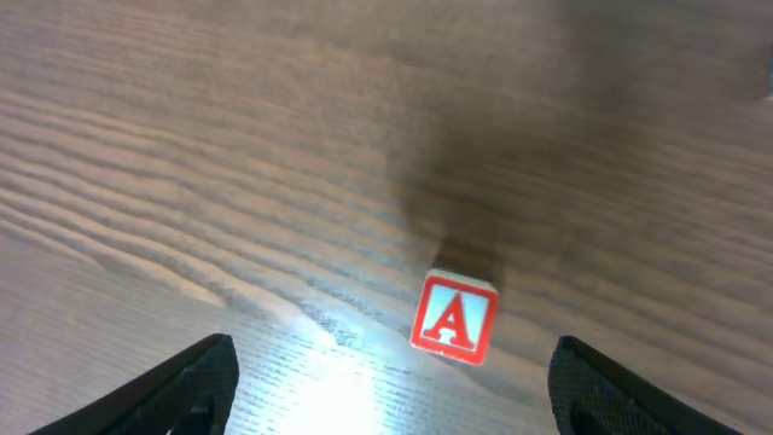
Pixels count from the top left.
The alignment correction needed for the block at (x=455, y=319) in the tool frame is 0.027 m right and 0.031 m down.
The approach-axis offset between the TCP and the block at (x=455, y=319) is 0.049 m.
